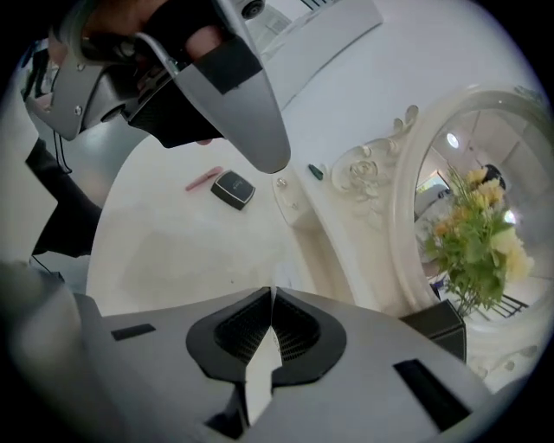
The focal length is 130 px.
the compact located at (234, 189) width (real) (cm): 6.8
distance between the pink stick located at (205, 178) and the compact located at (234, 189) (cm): 5.8
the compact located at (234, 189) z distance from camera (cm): 21.2
